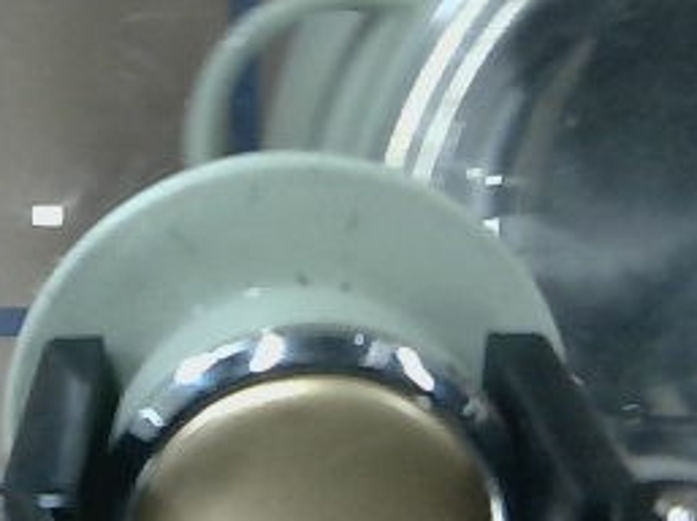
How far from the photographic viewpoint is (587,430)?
133 mm

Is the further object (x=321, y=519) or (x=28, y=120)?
(x=28, y=120)

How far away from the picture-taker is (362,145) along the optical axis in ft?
0.75

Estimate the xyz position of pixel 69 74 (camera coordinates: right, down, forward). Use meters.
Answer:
(-0.089, -0.059, 0.394)

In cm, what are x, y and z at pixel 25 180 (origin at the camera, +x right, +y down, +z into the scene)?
(-10.4, -2.5, 40.1)

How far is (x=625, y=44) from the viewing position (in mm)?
231

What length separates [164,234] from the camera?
0.489 ft

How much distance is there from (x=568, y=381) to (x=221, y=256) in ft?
0.13

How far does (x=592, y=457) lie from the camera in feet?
0.42

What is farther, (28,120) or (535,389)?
(28,120)

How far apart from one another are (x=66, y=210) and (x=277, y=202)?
10.61 inches

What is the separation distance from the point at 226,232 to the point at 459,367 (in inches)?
1.25

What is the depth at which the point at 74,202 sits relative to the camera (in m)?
0.41

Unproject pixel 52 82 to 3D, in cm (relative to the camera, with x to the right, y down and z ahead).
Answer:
(-9.4, -5.6, 39.3)

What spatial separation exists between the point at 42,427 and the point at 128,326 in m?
0.02

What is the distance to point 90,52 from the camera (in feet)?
1.29

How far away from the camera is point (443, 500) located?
0.13 m

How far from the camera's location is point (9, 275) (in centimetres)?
40.8

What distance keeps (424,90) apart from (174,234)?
8.2cm

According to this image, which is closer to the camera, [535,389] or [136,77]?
[535,389]

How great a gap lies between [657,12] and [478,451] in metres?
0.12
